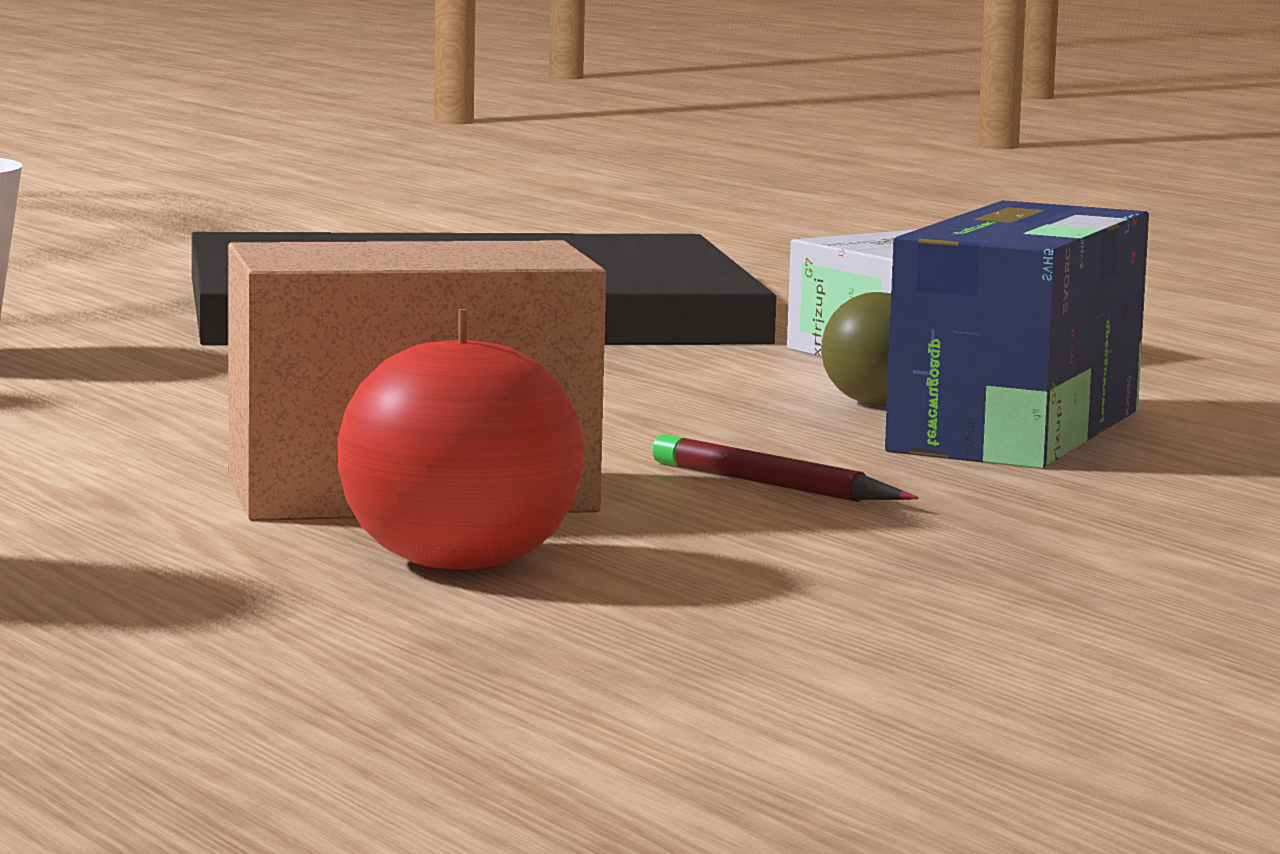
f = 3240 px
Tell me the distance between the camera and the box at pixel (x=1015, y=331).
About 114.1 cm
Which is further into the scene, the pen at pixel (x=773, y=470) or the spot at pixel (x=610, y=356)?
The spot at pixel (x=610, y=356)
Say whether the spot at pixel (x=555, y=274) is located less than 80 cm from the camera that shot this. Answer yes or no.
No
